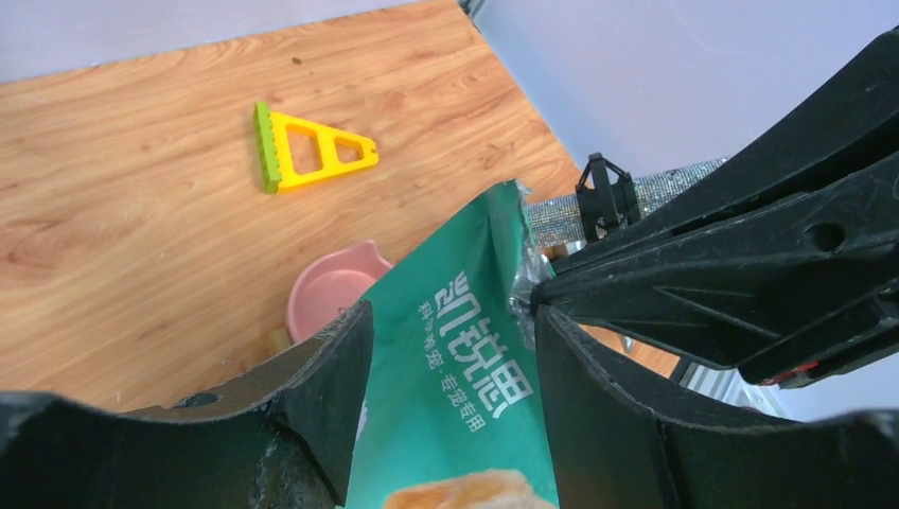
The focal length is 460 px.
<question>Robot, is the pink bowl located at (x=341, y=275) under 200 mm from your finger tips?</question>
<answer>No.</answer>
